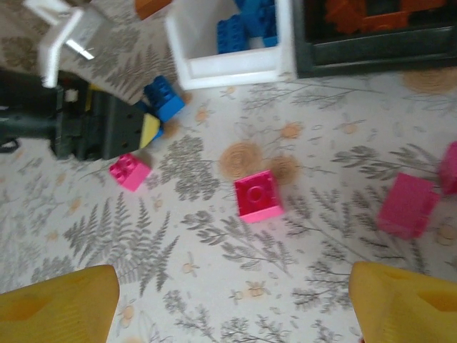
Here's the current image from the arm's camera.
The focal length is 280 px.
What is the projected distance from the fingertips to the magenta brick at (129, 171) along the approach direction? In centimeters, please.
19.2
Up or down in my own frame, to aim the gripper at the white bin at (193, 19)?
up
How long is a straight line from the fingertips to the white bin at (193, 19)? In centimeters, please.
27.4
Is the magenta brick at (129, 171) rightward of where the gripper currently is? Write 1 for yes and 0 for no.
0
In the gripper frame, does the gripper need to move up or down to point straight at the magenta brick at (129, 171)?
down
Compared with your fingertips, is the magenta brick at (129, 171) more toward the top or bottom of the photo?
top
